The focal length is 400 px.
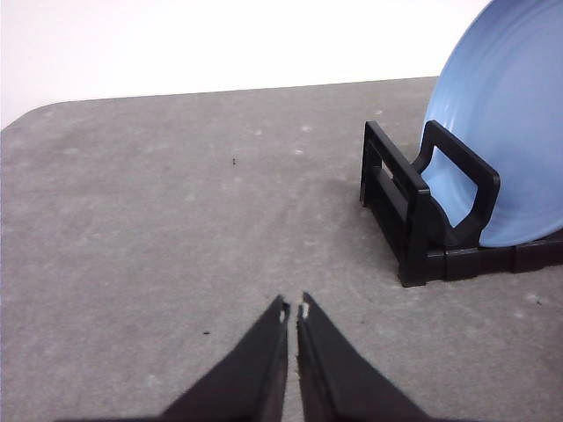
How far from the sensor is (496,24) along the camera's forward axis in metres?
0.327

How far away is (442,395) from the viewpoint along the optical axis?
0.216 meters

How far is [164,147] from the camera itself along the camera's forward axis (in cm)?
51.2

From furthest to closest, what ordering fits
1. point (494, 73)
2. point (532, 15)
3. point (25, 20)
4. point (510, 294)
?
point (25, 20)
point (494, 73)
point (532, 15)
point (510, 294)

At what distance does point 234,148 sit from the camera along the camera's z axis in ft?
1.639

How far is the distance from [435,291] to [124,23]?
61.9 centimetres

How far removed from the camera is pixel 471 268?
0.285m

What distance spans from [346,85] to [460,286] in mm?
490

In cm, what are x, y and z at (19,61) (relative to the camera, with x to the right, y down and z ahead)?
(-44.4, -24.3, 65.0)

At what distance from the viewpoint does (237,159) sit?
0.472m

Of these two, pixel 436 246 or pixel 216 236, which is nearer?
pixel 436 246

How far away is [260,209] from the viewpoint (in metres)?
0.380

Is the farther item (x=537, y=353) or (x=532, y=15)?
(x=532, y=15)

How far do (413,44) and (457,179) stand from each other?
441 mm

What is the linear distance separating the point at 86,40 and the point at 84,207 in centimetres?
38.6

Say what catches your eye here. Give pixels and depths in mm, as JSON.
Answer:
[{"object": "black dish rack", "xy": [422, 212], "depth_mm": 254}, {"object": "blue plate", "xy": [510, 132], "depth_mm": 309}]

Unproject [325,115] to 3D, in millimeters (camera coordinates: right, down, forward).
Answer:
(48, -137, 577)

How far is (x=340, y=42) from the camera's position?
675 mm
